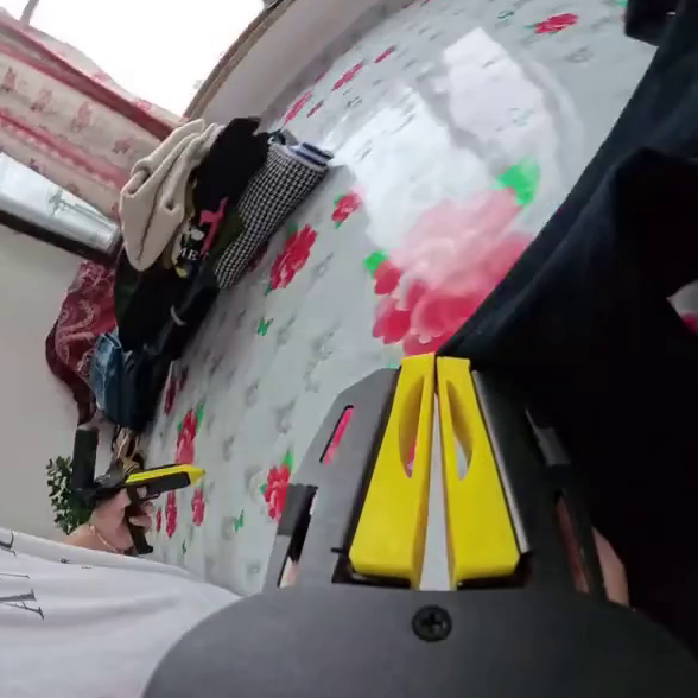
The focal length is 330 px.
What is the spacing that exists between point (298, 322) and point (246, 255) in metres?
0.306

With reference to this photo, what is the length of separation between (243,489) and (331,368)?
0.794ft

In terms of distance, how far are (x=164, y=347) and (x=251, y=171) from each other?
58.8 cm

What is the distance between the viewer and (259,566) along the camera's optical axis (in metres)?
0.391

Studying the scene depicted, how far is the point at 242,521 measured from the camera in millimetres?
449

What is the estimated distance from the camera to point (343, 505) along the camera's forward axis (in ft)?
0.230

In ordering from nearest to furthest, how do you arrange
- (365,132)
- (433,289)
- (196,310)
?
1. (433,289)
2. (365,132)
3. (196,310)

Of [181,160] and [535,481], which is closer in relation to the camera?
[535,481]

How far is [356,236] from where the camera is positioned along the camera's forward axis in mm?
450

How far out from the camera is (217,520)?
514mm

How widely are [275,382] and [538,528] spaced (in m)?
0.449

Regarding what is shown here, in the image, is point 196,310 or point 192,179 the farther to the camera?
point 196,310

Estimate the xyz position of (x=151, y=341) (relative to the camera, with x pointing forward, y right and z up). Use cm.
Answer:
(93.8, -59.7, 2.8)

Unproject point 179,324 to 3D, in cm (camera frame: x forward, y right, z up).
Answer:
(90.4, -48.1, 7.1)

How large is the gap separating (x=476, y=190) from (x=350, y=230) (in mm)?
201

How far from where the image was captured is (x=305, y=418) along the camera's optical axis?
15.89 inches

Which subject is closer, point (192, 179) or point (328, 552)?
point (328, 552)

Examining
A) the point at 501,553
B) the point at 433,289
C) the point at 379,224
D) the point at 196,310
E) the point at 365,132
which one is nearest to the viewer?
the point at 501,553

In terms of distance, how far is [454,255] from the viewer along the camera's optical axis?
310mm

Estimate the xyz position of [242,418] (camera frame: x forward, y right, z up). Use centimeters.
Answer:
(53.1, -17.5, -10.9)

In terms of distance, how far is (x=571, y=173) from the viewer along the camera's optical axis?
0.770 ft

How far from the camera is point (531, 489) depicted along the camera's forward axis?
6.3cm

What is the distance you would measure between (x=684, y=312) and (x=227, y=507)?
0.615 m
